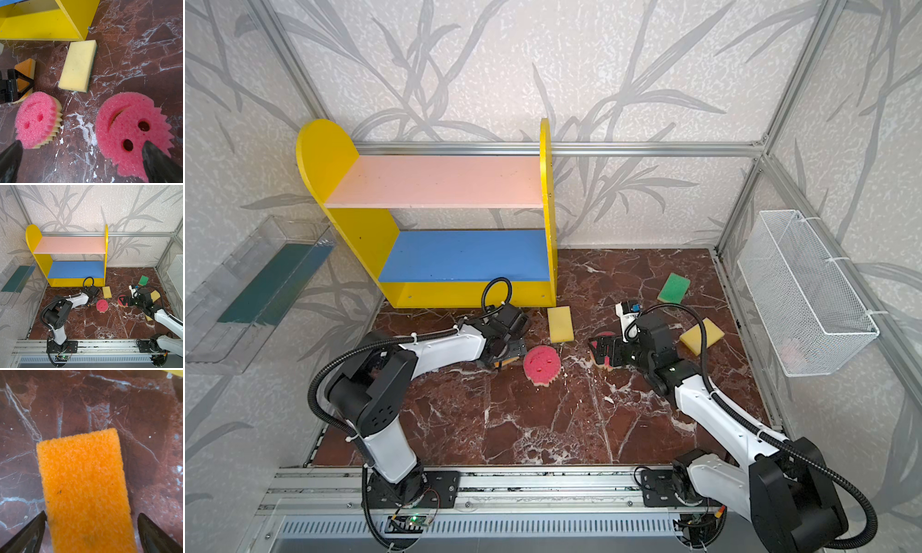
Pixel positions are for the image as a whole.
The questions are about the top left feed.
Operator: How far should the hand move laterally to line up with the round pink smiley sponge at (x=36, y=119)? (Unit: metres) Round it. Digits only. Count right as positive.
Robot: -0.09
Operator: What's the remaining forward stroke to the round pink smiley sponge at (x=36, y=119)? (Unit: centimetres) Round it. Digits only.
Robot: 12
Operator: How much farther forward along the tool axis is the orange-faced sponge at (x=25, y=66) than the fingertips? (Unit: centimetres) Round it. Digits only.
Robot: 27
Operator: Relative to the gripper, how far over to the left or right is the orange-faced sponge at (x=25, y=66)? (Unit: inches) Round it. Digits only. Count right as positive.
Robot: -6
